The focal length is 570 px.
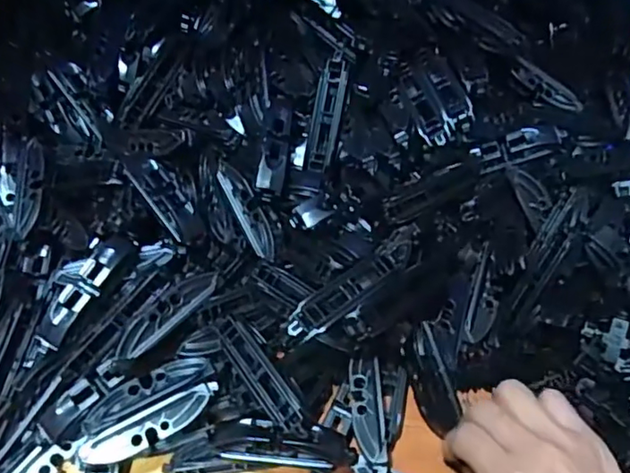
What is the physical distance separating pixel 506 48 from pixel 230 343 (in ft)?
0.914

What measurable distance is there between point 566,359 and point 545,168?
14.4 cm

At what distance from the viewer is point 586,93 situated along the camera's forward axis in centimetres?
46.5

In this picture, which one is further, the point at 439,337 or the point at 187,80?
the point at 187,80

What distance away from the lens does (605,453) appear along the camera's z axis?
281 mm

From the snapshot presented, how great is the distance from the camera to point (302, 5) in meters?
0.428

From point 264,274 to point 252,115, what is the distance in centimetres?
11.7

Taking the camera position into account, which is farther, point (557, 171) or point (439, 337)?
point (557, 171)

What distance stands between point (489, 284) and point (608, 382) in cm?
9.1

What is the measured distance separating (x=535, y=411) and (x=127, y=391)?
223 millimetres

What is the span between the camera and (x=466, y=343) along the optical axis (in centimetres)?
37.0

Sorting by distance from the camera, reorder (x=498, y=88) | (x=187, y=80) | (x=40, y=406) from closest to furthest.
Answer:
(x=40, y=406), (x=187, y=80), (x=498, y=88)

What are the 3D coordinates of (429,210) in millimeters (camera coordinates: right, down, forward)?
(82, -19, 405)

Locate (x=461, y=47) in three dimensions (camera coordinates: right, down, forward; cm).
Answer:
(10.9, -14.0, 42.2)

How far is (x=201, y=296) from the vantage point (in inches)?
13.30

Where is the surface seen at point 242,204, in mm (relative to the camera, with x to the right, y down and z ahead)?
(-45, -20, 359)

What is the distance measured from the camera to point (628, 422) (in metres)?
0.324

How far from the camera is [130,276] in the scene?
347 millimetres

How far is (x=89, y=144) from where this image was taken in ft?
1.363

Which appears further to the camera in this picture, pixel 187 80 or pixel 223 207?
pixel 187 80

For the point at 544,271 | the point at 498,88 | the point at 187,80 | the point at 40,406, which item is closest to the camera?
the point at 40,406

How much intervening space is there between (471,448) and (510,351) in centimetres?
9.2

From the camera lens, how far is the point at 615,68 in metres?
0.461
